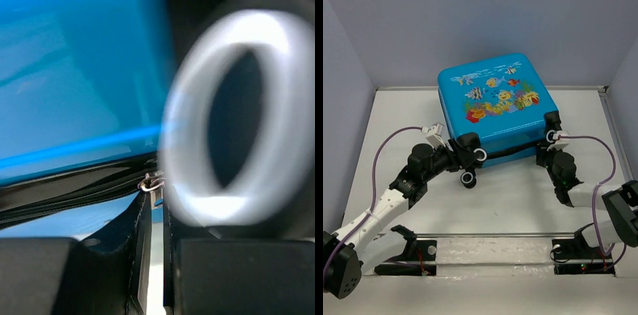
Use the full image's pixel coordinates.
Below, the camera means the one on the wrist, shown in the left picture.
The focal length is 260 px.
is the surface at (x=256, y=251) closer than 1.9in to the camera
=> yep
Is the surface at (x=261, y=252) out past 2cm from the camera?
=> yep
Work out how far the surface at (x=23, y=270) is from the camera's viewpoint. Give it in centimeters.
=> roughly 3.2cm
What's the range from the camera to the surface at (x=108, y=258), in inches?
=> roughly 1.9in
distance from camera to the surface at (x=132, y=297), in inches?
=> roughly 3.0in
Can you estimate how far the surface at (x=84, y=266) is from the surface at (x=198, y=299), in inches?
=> roughly 0.8in
